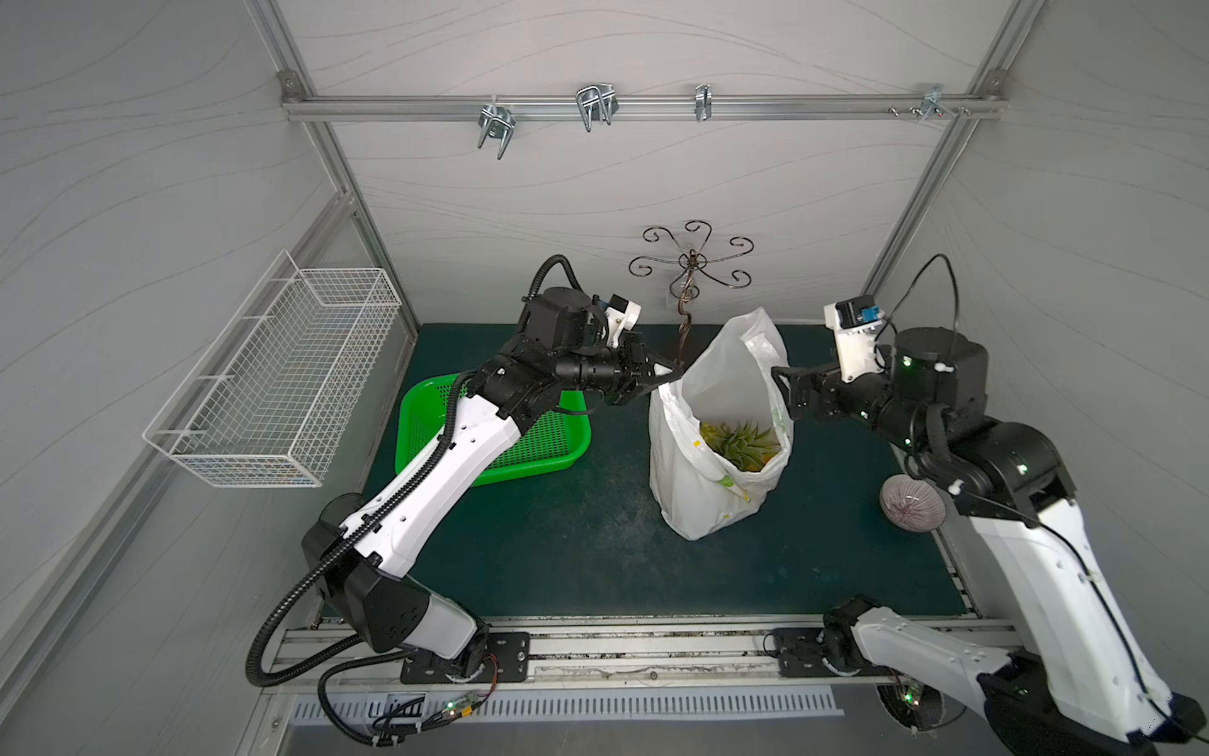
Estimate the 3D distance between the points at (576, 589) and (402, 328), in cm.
81.6
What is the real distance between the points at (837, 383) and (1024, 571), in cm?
22.7
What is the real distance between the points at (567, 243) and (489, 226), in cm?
17.5
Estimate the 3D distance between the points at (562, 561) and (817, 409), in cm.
55.5
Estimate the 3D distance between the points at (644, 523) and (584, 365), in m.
0.459
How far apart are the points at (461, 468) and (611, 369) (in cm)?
21.8
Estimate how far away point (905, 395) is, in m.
0.436
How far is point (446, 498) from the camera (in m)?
0.458
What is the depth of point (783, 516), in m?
0.889
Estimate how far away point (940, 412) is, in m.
0.413
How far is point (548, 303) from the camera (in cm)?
51.8
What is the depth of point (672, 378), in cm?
63.9
